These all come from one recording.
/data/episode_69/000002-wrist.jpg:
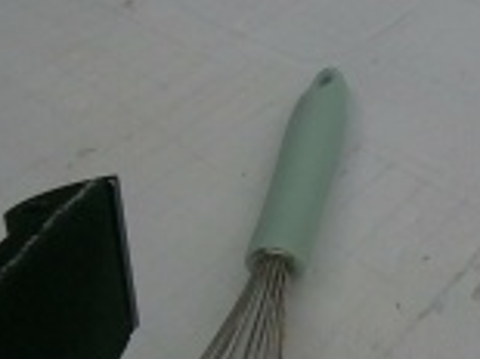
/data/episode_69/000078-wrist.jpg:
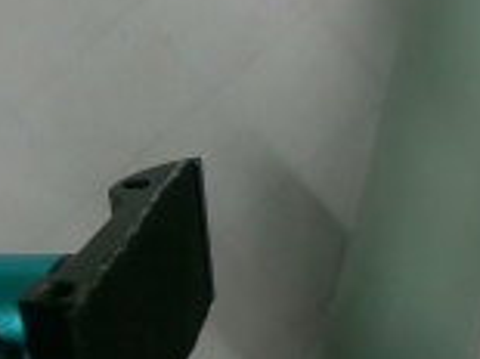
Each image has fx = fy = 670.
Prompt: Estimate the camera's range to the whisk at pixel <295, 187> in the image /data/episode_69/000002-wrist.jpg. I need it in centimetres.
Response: 25.6 centimeters.

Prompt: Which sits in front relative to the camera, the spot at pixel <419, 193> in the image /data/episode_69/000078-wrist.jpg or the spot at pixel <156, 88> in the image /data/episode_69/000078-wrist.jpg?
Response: The spot at pixel <419, 193> in the image /data/episode_69/000078-wrist.jpg.

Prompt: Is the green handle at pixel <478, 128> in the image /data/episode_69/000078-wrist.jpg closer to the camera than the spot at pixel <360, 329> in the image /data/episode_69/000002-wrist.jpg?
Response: Yes.

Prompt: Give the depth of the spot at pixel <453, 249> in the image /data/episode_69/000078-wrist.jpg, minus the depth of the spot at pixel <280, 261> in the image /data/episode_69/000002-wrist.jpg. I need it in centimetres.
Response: -14.5 centimeters.

